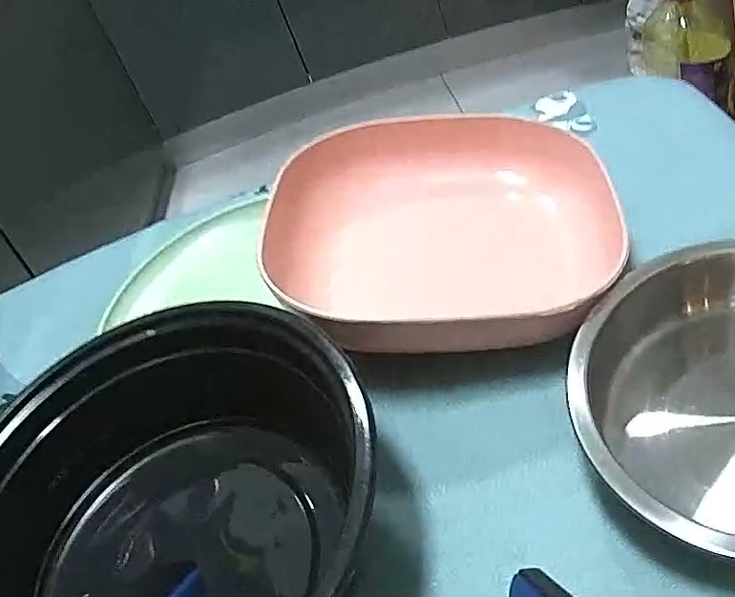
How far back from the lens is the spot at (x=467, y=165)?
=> 0.326 meters.
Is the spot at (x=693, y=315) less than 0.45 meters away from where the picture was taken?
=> Yep
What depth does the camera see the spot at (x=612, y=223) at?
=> I'd estimate 0.261 meters.
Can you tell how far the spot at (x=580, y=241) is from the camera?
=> The spot at (x=580, y=241) sits about 0.276 meters away.
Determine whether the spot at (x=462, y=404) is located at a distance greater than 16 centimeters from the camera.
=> Yep
